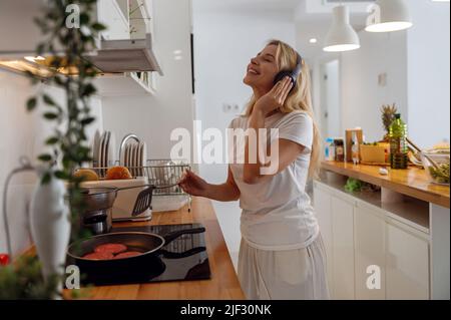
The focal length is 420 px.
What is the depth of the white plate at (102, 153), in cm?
139.1
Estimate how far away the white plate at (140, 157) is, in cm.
139.8
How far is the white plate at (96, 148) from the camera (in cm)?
147.3
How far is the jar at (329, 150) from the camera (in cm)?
249.0
